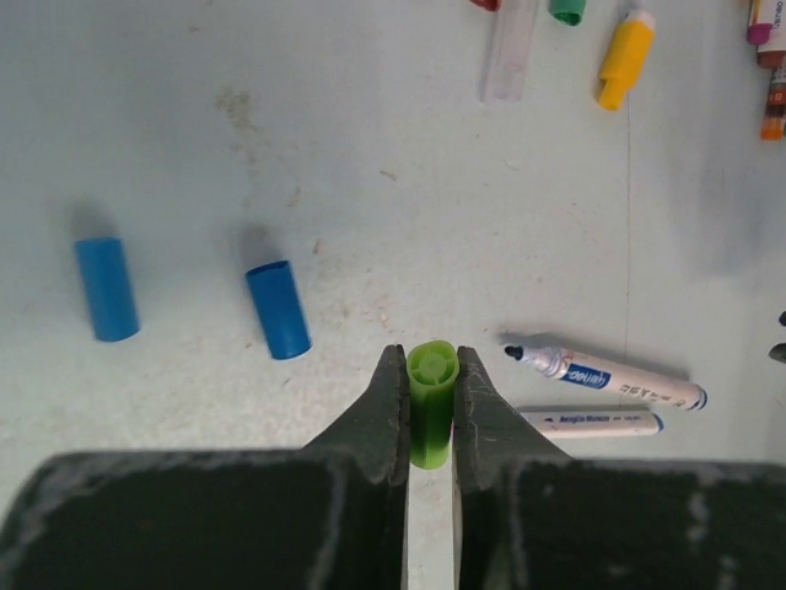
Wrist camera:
Measured along its longest side, the blue cap at (272, 282) is about 3 centimeters.
